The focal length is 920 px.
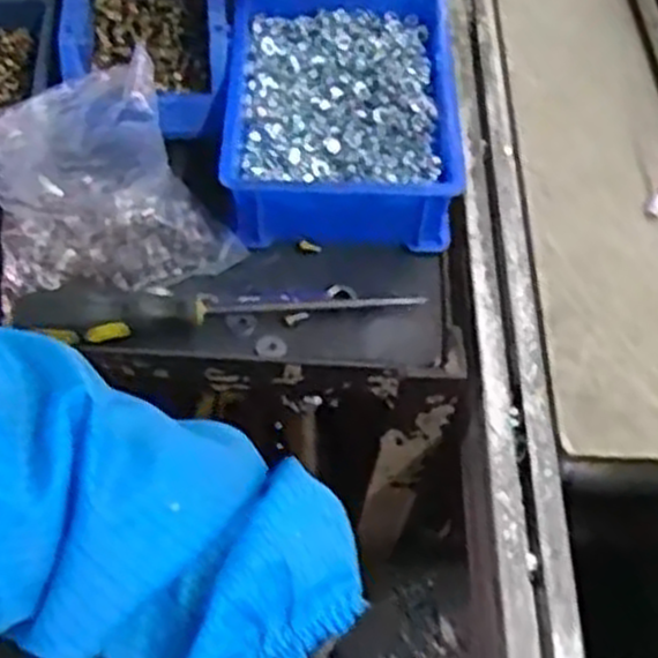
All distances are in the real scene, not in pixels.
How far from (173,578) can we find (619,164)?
0.490m

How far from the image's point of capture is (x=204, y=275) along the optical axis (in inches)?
22.86

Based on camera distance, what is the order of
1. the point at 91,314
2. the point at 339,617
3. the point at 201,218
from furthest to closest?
the point at 201,218
the point at 91,314
the point at 339,617

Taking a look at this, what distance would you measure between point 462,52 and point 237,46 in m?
0.209

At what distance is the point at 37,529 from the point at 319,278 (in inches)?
12.94

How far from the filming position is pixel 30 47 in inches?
25.14

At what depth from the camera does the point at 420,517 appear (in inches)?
33.75

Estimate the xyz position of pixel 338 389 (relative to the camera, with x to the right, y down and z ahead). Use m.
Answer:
(0.006, 0.037, 0.563)

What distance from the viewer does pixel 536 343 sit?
0.579 m

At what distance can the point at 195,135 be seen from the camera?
2.022 feet

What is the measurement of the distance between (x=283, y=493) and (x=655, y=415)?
0.314 meters

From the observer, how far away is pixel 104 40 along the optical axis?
2.113 feet

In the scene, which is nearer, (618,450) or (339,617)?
(339,617)

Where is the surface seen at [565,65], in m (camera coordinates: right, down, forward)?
(0.187, -0.208, 0.718)

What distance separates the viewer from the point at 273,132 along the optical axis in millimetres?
601

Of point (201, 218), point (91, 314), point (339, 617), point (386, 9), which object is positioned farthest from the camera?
point (386, 9)

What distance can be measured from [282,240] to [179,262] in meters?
0.067

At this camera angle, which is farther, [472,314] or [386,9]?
[386,9]

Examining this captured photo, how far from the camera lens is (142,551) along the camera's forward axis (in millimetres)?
300

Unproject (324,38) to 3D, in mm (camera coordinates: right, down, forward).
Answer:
(-3, -205, 643)

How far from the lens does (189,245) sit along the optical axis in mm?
573

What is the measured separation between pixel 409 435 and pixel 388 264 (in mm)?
113

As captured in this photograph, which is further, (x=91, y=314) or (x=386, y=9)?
(x=386, y=9)
